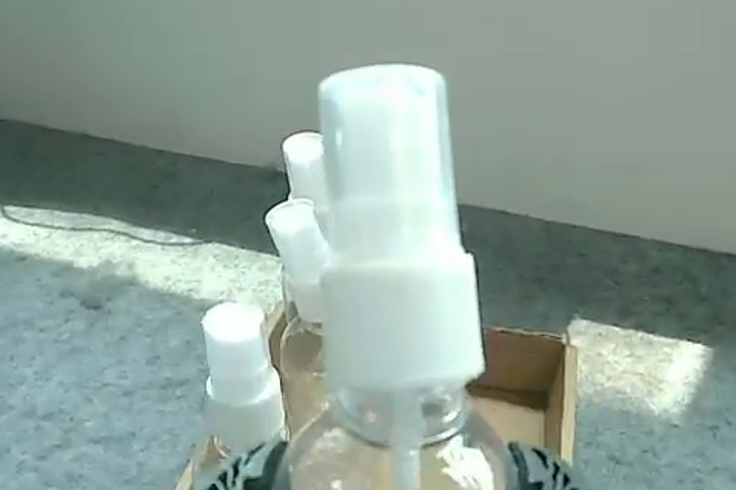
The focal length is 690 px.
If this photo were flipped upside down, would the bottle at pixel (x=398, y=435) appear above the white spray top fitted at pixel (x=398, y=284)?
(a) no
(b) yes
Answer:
b
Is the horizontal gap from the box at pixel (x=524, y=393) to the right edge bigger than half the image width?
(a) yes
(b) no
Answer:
b
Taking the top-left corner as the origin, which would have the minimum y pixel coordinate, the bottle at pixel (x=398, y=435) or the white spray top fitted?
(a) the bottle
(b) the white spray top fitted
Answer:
b
